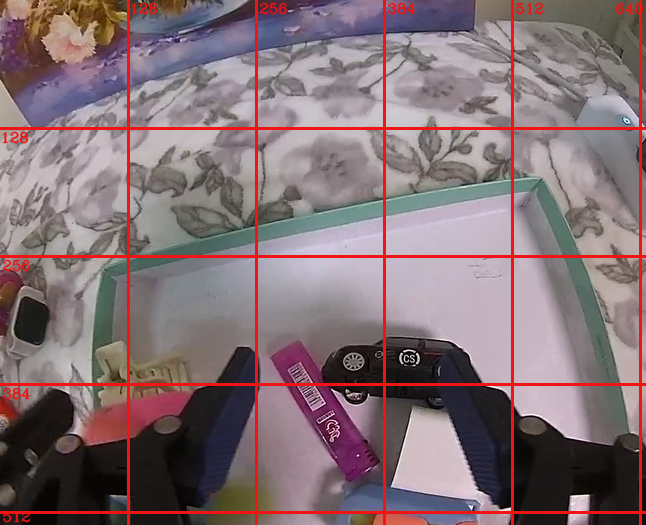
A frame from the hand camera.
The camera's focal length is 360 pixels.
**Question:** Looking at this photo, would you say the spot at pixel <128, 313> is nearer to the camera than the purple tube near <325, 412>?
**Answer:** no

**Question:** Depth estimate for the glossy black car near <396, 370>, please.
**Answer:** Roughly 162 mm from the viewpoint.

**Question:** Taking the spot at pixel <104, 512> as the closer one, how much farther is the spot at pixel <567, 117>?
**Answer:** Around 181 mm deeper.

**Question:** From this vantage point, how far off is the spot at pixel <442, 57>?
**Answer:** About 287 mm from the camera.

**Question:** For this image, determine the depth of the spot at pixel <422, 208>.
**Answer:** 208 mm.

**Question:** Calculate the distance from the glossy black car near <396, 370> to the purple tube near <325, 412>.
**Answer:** Roughly 45 mm.

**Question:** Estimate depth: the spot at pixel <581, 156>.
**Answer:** 223 mm from the camera.

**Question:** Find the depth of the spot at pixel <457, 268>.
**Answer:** The spot at pixel <457, 268> sits about 207 mm away.

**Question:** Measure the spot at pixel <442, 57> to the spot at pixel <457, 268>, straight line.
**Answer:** My estimate is 213 mm.

